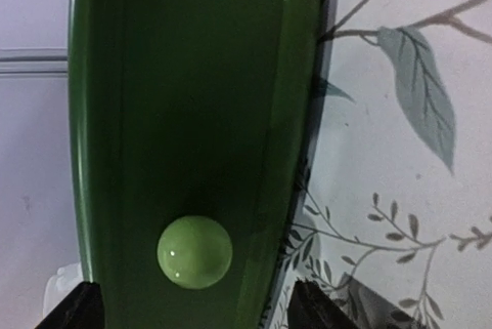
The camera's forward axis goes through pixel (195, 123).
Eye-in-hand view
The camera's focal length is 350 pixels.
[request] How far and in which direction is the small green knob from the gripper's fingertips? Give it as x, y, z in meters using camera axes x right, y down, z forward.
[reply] (0.000, -0.016, 0.005)
